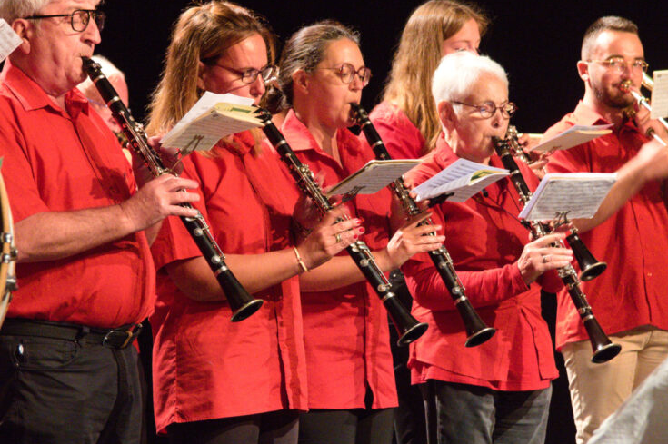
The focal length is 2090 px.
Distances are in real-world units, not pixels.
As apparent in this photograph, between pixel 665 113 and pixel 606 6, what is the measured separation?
11.2 feet

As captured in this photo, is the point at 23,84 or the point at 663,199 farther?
the point at 663,199

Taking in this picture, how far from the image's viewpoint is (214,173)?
5.41m

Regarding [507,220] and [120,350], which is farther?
[507,220]

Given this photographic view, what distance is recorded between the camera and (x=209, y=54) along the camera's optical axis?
5.77 m

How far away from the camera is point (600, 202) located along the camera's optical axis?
20.8 ft

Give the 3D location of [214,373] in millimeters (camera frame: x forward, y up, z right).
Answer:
(5076, -368, -289)

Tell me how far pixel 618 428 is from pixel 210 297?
2.59m

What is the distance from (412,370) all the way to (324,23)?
4.29ft

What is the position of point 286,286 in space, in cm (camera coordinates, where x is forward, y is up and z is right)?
(547, -17, -12)

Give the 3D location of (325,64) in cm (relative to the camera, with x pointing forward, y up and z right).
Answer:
(651, 49, -3)

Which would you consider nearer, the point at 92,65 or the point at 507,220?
the point at 92,65

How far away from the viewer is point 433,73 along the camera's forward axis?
7.49m

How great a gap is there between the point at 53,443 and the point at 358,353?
5.21ft

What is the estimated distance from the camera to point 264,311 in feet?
17.6

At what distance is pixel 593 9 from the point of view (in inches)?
406

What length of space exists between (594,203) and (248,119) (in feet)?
5.78

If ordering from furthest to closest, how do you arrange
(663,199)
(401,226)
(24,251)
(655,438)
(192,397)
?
(663,199)
(401,226)
(192,397)
(24,251)
(655,438)

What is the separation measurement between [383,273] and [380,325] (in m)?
0.44

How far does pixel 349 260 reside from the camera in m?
5.86

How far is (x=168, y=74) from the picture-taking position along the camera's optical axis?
19.0 ft

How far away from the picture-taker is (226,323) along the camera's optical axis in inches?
205

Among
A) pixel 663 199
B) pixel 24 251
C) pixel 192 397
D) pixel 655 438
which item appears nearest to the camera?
pixel 655 438
